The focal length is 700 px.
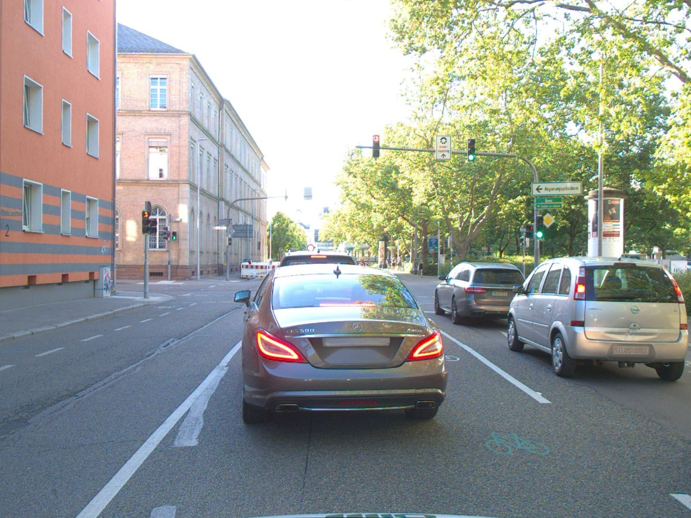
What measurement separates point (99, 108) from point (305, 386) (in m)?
22.5

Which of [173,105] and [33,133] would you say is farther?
[173,105]

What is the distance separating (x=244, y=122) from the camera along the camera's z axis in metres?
64.8

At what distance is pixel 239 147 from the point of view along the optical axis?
66.5 m

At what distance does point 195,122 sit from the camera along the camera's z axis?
4603cm

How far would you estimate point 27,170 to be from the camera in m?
19.4

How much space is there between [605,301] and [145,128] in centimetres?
3937

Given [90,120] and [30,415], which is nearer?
[30,415]

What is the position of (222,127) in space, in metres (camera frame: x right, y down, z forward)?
(-10.01, -10.13, 56.54)

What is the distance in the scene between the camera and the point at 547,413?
23.1 ft

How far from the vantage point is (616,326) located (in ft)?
29.8

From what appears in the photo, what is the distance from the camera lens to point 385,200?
223ft

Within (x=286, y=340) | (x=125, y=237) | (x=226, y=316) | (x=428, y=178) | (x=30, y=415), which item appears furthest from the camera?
(x=428, y=178)

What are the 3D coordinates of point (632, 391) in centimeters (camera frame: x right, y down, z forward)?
(345, 152, 839)

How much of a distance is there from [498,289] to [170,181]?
105 feet

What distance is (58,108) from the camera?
2156cm

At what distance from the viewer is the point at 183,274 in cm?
4394

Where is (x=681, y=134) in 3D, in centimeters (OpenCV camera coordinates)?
(806, -286, 1675)

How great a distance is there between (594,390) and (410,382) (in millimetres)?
3897

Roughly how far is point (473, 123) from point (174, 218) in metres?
19.8

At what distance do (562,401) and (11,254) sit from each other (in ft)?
51.1

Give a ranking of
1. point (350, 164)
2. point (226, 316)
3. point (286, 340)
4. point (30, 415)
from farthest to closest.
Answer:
point (350, 164) → point (226, 316) → point (30, 415) → point (286, 340)

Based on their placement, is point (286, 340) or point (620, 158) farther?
point (620, 158)
